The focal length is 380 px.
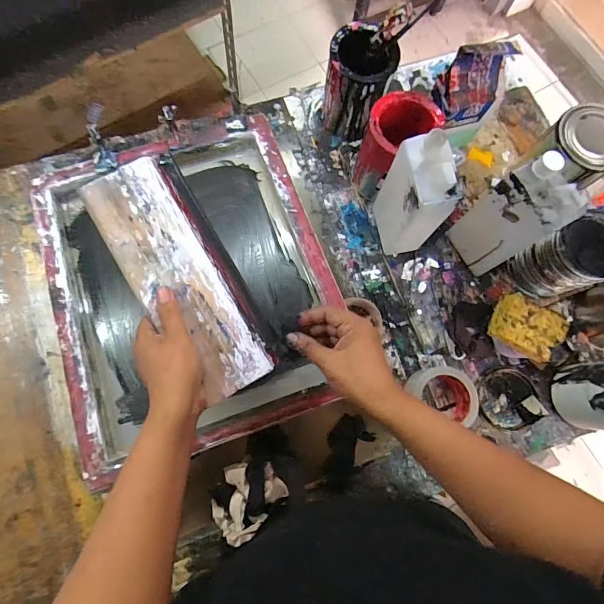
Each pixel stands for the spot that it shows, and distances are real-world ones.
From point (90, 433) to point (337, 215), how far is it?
0.51 m

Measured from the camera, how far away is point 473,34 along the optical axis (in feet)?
6.00

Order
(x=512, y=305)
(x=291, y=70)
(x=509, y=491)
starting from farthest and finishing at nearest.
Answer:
(x=291, y=70)
(x=512, y=305)
(x=509, y=491)

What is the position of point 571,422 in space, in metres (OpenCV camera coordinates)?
(0.428, 0.190, 0.606)

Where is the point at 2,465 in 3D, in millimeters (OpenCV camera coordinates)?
(-444, 242, 568)

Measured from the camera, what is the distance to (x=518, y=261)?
2.090 ft

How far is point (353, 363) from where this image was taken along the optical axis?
15.67 inches

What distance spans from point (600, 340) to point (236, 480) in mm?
647

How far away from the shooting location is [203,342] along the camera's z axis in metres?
0.44

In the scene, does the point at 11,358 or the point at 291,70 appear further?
the point at 291,70

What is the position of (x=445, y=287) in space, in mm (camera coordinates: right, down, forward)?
(242, -25, 645)

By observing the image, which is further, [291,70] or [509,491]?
[291,70]

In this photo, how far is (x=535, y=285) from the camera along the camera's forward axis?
622 mm

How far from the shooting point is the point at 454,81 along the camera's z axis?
574 millimetres

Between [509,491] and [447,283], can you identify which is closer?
[509,491]

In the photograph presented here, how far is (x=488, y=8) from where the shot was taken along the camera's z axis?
6.195ft

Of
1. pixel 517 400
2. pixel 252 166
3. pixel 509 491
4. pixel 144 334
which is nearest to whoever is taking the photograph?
pixel 509 491

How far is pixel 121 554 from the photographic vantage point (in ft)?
0.97

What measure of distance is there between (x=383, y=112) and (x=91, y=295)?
52.6 cm

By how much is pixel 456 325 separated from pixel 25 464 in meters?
0.70

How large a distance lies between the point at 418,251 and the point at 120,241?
46.5cm

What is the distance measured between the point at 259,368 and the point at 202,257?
147mm

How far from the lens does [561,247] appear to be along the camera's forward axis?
53.8 centimetres
